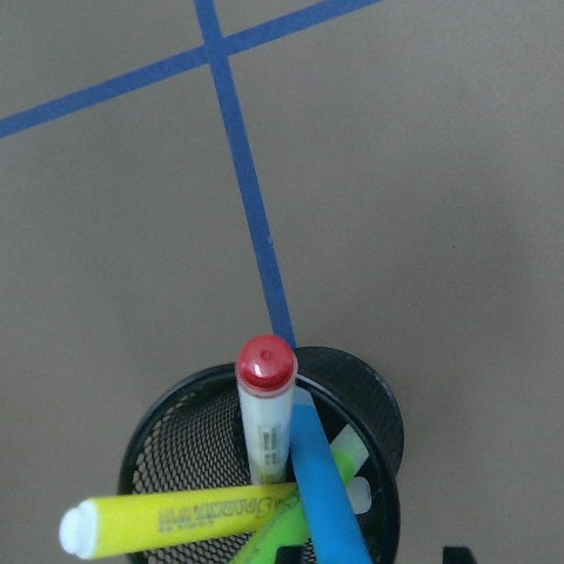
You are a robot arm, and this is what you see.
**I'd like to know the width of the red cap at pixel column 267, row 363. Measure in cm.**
Something like 1.5 centimeters.

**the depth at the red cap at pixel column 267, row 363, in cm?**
13.6 centimeters or so.

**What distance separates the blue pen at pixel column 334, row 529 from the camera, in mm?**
About 164 millimeters.

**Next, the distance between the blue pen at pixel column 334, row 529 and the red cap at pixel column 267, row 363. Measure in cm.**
Somewhere around 6.3 centimeters.

